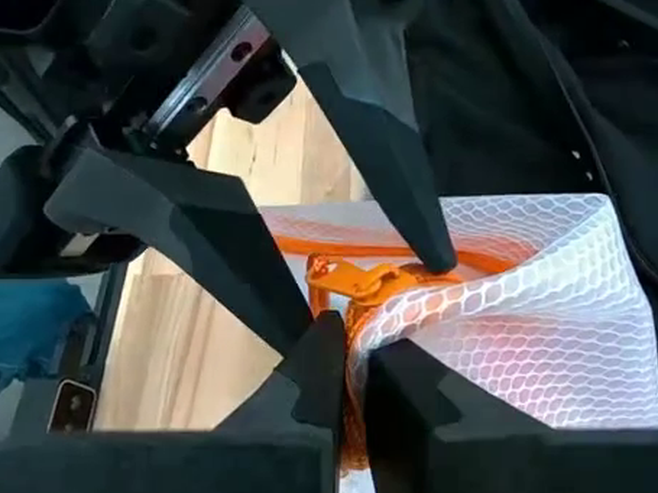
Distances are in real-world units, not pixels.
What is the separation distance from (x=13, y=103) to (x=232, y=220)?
5.874 ft

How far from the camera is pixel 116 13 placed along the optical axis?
11.2 cm

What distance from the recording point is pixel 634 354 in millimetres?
141

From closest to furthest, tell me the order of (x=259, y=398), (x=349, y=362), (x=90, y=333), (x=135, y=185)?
(x=259, y=398) → (x=349, y=362) → (x=135, y=185) → (x=90, y=333)

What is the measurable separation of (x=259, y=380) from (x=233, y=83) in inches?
9.64

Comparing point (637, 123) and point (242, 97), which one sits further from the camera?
point (637, 123)

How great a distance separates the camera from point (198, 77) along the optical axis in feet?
0.436

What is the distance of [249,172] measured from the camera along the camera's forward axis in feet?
1.389

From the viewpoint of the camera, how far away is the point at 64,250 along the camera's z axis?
0.505ft

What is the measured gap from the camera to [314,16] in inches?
3.86

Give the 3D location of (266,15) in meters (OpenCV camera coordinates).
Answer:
(-0.013, -0.049, 0.098)

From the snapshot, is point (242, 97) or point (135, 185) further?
point (242, 97)

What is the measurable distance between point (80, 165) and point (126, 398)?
0.270 metres

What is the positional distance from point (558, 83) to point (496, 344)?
1.017 feet

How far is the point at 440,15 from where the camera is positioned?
41.0cm

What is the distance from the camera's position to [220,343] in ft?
1.157

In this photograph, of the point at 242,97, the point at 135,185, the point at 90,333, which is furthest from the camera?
the point at 90,333

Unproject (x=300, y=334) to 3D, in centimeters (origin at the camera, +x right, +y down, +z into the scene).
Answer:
(-0.7, 2.2, 11.7)

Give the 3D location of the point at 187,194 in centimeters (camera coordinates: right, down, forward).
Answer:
(-3.9, -1.4, 12.8)

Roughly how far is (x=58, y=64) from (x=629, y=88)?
1.355 feet

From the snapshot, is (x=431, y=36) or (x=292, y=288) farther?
(x=431, y=36)

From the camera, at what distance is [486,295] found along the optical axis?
99 millimetres

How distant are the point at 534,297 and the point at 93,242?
0.143 meters
